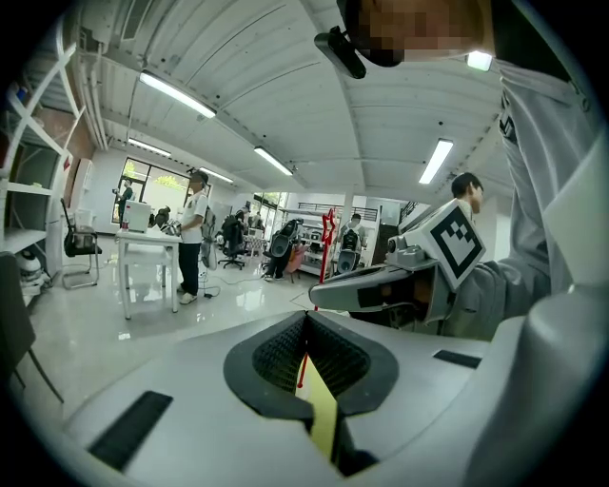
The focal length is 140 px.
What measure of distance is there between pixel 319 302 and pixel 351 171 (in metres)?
3.97

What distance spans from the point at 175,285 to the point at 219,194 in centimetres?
501.7

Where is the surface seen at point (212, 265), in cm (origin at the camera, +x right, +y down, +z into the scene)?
(-124.4, 32.0, 176.1)

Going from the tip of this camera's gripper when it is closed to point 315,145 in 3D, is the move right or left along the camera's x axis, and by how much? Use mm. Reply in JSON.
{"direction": "right", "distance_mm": 235}

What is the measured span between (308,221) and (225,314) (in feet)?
12.81

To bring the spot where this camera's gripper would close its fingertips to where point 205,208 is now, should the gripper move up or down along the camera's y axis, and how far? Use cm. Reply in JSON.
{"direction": "up", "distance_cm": 44.8}

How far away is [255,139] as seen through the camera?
2.67 metres

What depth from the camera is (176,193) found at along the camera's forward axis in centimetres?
414.6

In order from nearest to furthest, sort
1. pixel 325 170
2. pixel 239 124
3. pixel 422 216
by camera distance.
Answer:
pixel 239 124, pixel 325 170, pixel 422 216

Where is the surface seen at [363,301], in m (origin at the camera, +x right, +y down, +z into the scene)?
(0.063, 0.061, 0.138)

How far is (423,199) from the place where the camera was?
134.84 inches

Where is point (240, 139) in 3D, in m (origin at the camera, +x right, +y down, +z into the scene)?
(-1.306, -2.122, 2.443)

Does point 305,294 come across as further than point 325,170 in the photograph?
No

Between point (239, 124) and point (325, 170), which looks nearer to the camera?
point (239, 124)

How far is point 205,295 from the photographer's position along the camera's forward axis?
5.627 ft

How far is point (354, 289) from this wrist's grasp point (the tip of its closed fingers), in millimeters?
54

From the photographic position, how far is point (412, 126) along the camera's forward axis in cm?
152.8

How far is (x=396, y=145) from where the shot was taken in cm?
206.6

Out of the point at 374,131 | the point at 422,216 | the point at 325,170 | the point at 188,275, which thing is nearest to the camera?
the point at 188,275

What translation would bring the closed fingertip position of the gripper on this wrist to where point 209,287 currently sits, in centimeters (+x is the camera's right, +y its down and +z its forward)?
(-155.6, 69.3, 195.8)

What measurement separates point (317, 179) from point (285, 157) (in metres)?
1.31

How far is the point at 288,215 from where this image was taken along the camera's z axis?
500.2 centimetres

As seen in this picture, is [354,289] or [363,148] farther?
[363,148]

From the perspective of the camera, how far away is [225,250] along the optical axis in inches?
128.95

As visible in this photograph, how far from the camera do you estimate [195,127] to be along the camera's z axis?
2.20 meters

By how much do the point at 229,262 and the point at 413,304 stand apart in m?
4.00

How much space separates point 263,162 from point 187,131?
210.2 centimetres
